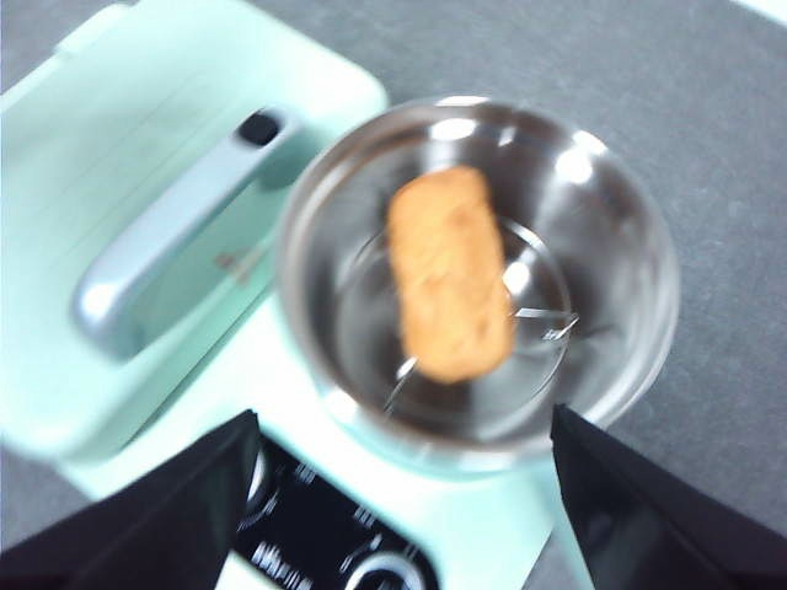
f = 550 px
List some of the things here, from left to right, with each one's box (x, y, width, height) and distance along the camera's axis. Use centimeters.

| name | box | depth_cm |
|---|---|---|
| mint green stand mixer | [0, 0, 561, 590] | 28.5 |
| metal bowl | [278, 97, 401, 376] | 24.1 |
| orange bread loaf | [387, 166, 127, 218] | 21.8 |

